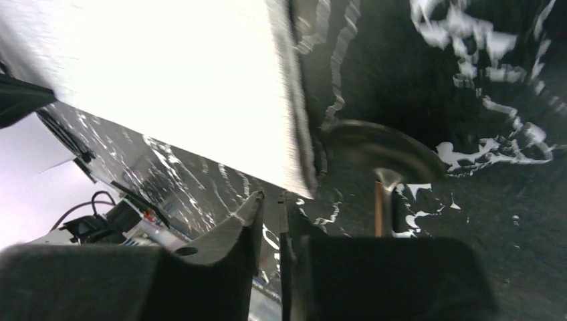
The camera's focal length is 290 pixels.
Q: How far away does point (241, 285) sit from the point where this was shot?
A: Its depth is about 8.1 cm.
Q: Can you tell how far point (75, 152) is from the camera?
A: 69.3 cm from the camera.
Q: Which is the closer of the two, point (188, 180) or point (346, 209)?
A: It looks like point (346, 209) is nearer.
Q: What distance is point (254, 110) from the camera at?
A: It's 17.1 cm away.
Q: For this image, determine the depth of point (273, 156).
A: 19.2 cm from the camera.
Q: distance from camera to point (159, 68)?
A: Estimated at 20.4 cm.
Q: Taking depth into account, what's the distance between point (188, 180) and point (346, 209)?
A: Roughly 20.9 cm in a straight line.
